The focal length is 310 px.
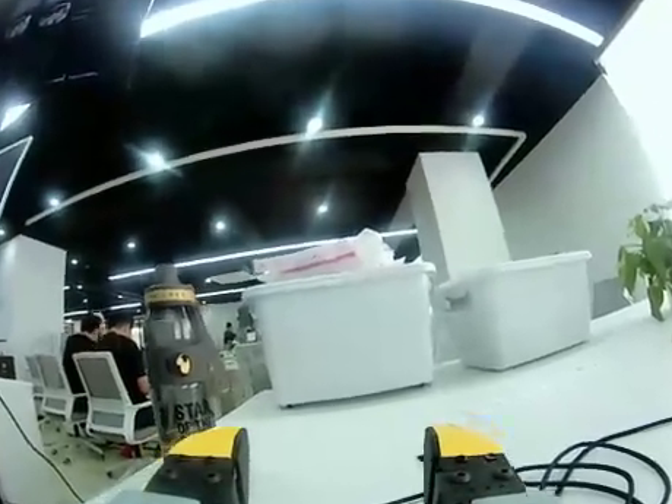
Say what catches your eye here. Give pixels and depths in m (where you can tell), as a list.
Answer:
- white desk (357, 465): 0.274 m
- dark bottle (177, 355): 0.276 m
- black cable (631, 495)

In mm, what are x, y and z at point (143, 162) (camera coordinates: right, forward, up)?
(-2064, 2778, 1011)

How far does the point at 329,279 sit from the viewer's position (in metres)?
0.638

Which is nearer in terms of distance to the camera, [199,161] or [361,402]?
[361,402]

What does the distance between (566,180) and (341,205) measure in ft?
9.824

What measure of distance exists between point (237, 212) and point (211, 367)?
13.345ft

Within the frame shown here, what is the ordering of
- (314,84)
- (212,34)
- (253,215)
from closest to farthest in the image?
1. (212,34)
2. (314,84)
3. (253,215)

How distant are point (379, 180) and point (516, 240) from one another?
6.738ft

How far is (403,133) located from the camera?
10.140ft

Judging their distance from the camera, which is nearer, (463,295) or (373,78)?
(463,295)

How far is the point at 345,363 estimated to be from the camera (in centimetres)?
62.6

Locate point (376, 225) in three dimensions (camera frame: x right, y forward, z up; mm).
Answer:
(666, 5101, 441)

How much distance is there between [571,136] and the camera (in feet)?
7.705

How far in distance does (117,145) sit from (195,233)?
212.4cm

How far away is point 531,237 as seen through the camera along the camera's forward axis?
3356 mm

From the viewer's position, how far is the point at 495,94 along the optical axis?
8.024 feet

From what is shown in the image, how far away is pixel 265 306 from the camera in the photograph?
64.1 centimetres

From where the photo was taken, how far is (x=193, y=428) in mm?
256
